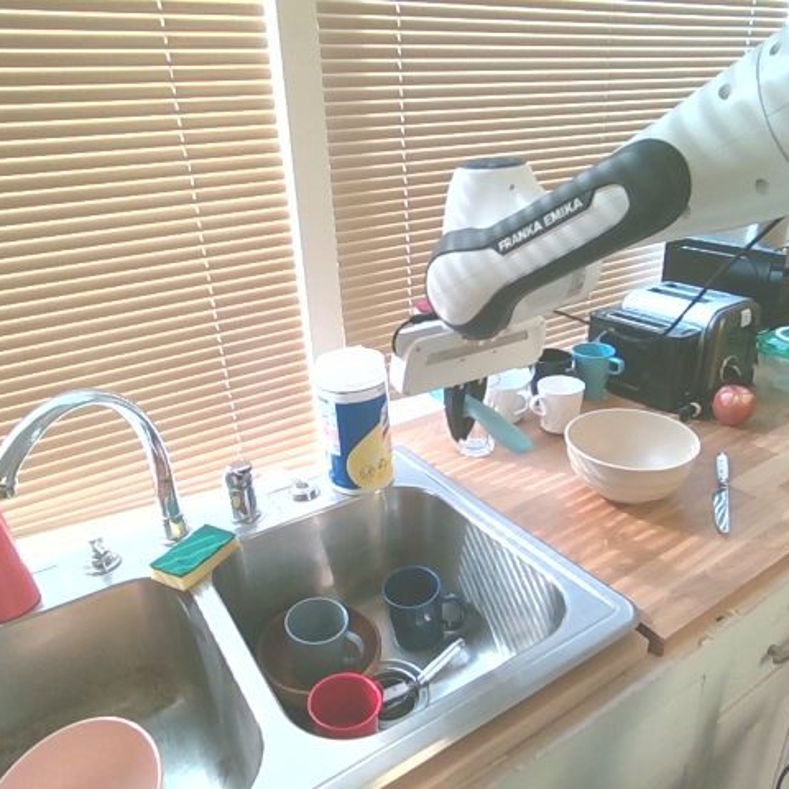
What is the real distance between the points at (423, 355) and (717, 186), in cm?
37.1
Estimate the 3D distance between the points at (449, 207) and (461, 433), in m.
0.30
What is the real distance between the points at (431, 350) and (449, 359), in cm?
2.8
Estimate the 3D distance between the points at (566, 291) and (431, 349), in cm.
17.9
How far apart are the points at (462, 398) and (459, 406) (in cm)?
1.2
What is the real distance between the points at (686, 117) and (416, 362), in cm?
38.0
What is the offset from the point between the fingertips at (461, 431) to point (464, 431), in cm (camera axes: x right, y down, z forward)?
0.3, -0.1, -1.4
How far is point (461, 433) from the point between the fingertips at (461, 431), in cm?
1.6
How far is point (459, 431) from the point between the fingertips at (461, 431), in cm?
1.6
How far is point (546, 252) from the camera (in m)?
0.50
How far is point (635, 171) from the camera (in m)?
0.44
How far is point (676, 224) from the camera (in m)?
0.45
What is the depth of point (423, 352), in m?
0.73
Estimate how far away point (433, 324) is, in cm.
73.8
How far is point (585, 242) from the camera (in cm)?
47.5
